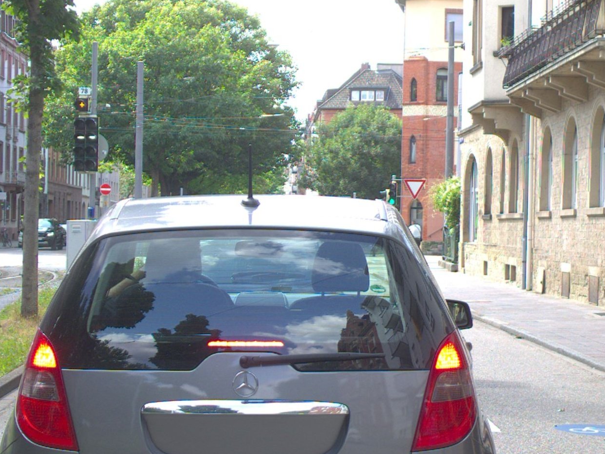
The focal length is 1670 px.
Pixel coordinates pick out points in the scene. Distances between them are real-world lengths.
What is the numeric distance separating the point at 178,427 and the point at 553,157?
1335 inches

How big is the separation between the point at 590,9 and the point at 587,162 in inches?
240

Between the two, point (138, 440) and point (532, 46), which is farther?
point (532, 46)

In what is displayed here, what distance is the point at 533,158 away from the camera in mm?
43006

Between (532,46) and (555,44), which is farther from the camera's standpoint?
(532,46)

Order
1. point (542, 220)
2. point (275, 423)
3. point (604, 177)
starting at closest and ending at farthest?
point (275, 423) → point (604, 177) → point (542, 220)

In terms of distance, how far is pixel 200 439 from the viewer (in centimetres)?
548

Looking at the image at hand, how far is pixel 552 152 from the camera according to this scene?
38744 millimetres

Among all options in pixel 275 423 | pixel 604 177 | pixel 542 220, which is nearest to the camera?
pixel 275 423

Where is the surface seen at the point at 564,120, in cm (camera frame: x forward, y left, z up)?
(3703, -584, 236)

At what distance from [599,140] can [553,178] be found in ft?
18.3

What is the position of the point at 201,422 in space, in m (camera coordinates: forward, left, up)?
(5.46, 0.33, -0.64)

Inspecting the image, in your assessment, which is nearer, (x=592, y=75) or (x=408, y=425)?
(x=408, y=425)

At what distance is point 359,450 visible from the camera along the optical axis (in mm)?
5510

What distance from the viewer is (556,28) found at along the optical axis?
110 feet

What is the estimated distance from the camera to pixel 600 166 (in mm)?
32749

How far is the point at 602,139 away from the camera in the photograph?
32451 mm

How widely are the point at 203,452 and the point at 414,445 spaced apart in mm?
699

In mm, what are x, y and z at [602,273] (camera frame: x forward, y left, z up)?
(32127, -5804, -895)

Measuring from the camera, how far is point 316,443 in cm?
553

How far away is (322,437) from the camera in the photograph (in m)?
5.47

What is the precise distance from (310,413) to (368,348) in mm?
402

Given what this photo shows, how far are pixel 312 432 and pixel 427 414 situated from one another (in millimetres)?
409
